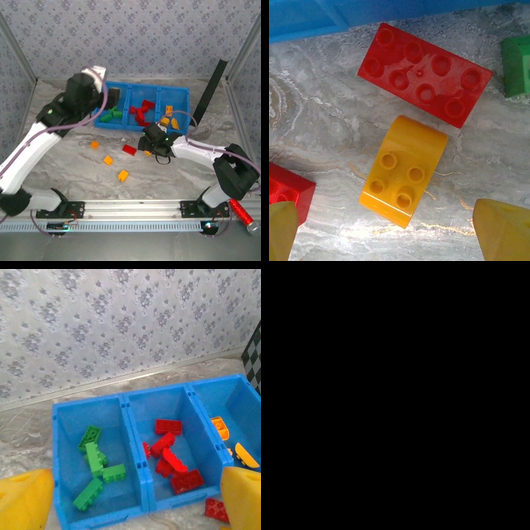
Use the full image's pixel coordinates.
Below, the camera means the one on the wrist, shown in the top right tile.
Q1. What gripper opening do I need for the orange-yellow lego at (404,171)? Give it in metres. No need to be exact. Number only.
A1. 0.03

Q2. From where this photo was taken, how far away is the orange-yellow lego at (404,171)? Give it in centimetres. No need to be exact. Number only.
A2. 12

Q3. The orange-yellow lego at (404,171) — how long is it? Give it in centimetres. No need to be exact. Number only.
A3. 6

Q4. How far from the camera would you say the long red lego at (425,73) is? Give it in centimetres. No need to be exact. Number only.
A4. 11

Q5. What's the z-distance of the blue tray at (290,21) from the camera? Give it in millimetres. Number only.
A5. 108

